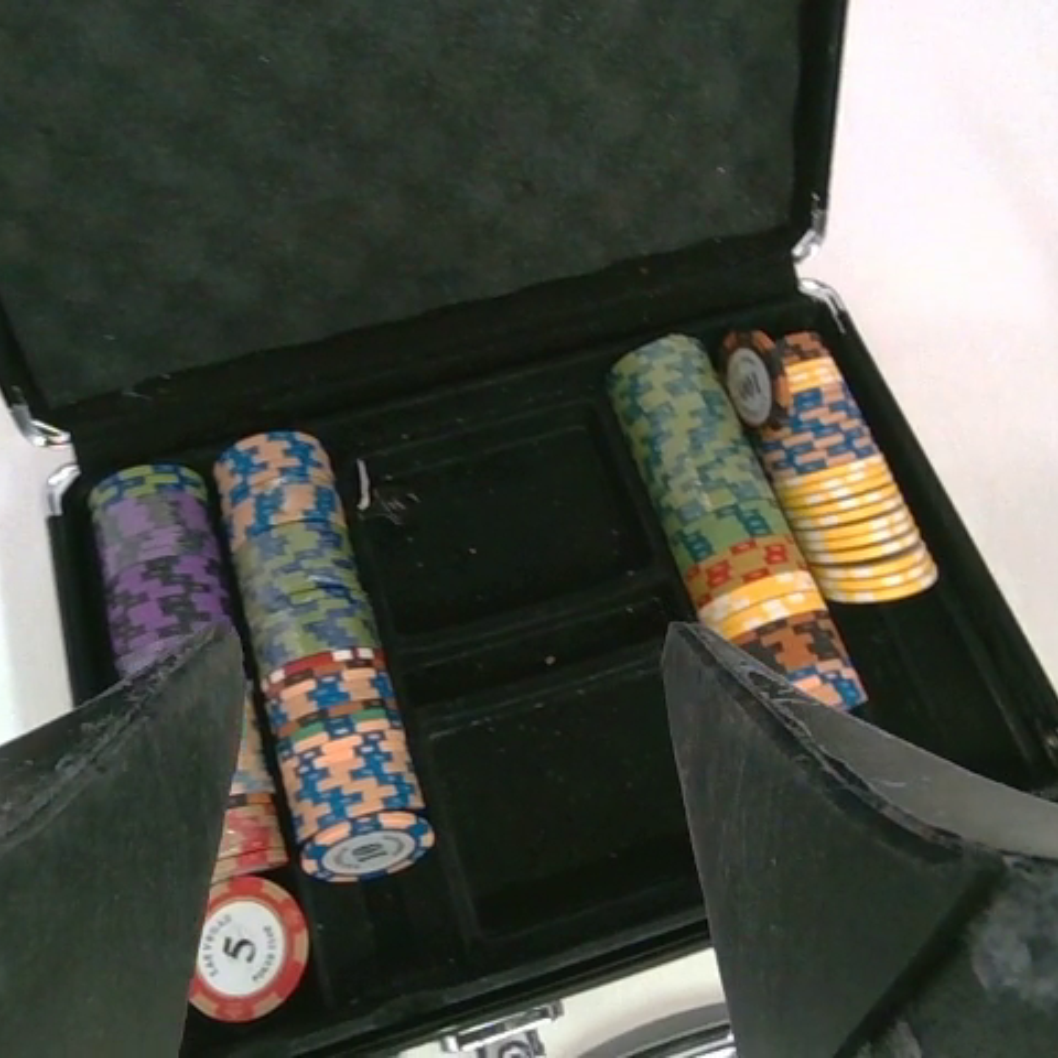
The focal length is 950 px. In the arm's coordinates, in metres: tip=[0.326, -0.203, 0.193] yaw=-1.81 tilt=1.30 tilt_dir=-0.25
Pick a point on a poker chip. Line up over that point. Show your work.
Poker chip: pixel (254, 931)
Going straight down, the gripper lands at: (445, 800)
Gap right in the image: about -0.057 m
Gap up in the image: about -0.038 m
Image right, in the arm's axes = (cos(yaw), sin(yaw)) = (cos(-1.81), sin(-1.81)) = (-0.237, -0.972)
Image up, in the arm's axes = (-sin(yaw), cos(yaw)) = (0.972, -0.237)
Move = gap right * image right + gap up * image up = -0.057 * (-0.237, -0.972) + (-0.038) * (0.972, -0.237) = (-0.023, 0.064) m
New position = tip + move = (0.326, -0.203) + (-0.023, 0.064) = (0.303, -0.139) m
Length of the move = sqrt((-0.023)^2 + 0.064^2) = 0.068 m
Already lined up (within 0.02 m)? 0.068 >= 0.02, so no
